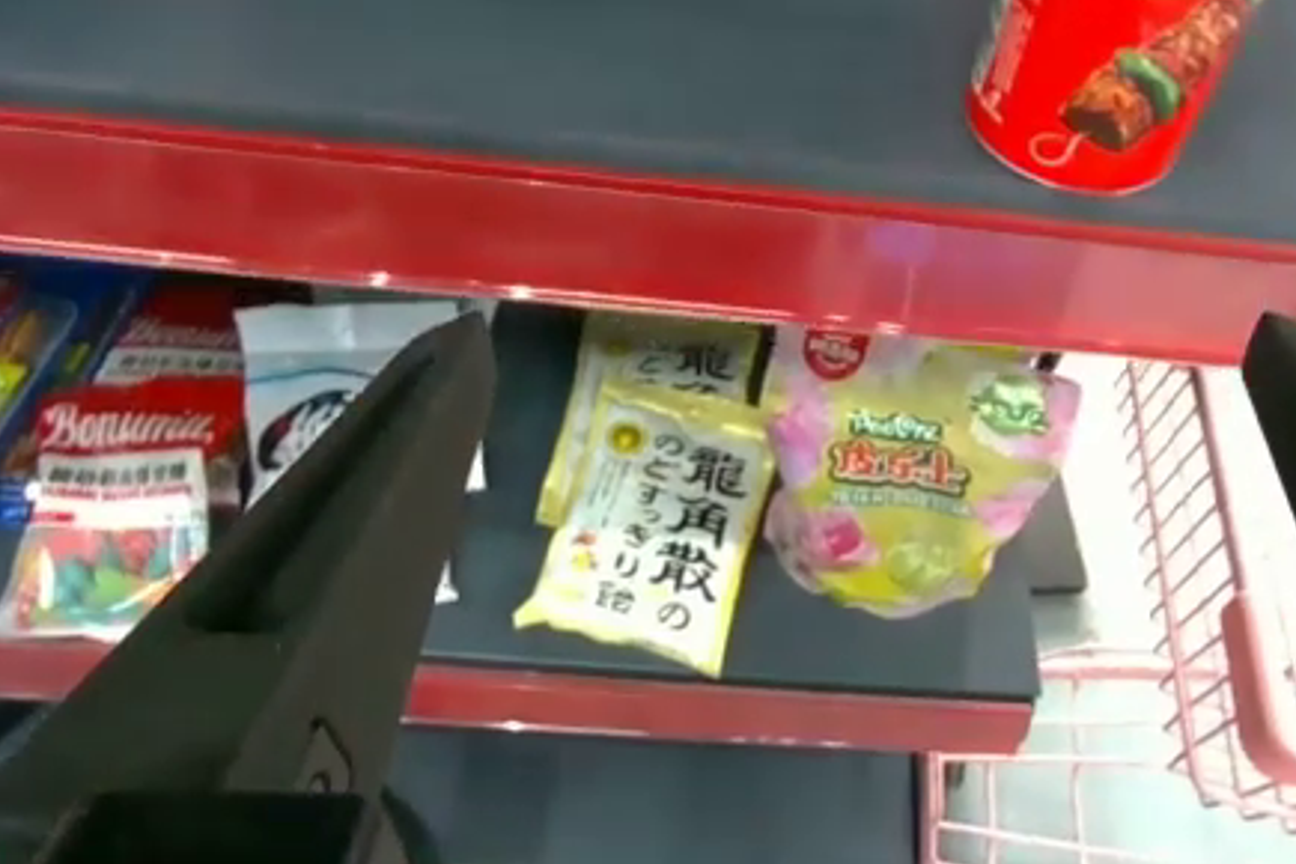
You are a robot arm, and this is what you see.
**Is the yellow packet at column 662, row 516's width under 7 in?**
Yep.

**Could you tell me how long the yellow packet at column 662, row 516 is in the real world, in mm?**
179

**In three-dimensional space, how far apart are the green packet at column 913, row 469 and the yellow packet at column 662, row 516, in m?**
0.18

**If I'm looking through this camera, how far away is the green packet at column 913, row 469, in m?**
0.56

